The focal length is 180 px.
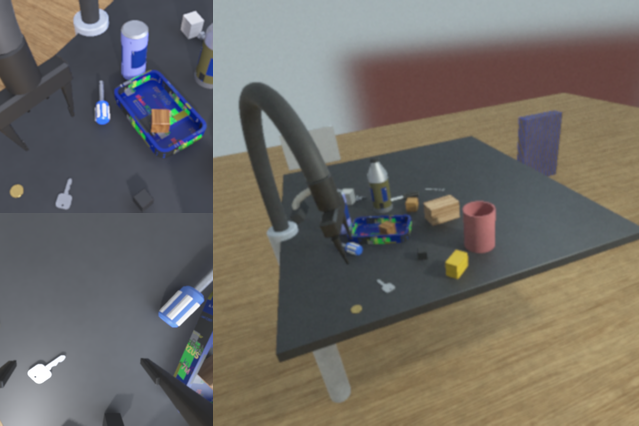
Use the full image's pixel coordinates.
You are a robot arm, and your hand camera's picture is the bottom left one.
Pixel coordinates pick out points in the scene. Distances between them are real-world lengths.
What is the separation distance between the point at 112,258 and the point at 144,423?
26.4cm

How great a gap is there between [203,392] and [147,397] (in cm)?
8.6

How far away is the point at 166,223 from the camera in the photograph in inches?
7.79

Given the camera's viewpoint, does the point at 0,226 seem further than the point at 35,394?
No

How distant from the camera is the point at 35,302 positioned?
7.69 inches

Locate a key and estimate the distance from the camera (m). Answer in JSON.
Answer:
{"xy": [44, 369], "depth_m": 0.226}

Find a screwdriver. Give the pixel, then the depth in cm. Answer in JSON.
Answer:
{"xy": [193, 295], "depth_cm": 20.7}

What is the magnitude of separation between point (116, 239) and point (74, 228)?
0.05 meters

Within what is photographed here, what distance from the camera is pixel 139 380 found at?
0.27m

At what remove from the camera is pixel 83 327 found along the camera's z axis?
220mm

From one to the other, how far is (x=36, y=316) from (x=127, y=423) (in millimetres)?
228

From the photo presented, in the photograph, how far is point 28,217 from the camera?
165mm

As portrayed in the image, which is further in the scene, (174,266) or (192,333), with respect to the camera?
(192,333)

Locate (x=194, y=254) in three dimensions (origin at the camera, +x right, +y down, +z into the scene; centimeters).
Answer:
(9.5, -7.3, 21.7)

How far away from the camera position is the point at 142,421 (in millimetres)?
302

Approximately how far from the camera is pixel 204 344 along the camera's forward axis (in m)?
0.24

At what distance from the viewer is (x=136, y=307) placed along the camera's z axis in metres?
0.23

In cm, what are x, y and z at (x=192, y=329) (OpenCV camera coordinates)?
(10.9, 1.3, 25.4)
